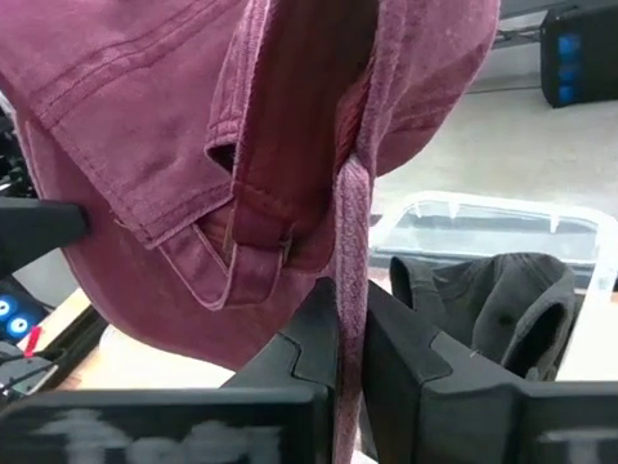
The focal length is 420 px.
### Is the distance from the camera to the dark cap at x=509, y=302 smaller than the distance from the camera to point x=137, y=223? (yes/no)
no

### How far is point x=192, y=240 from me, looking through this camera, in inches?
~5.9 in

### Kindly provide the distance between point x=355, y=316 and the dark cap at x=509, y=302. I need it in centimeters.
~29.4 cm

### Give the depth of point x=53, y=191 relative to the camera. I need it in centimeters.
~16.9 cm

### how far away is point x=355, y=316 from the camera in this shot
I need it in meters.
~0.085 m

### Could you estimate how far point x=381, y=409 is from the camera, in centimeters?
~8.1 cm

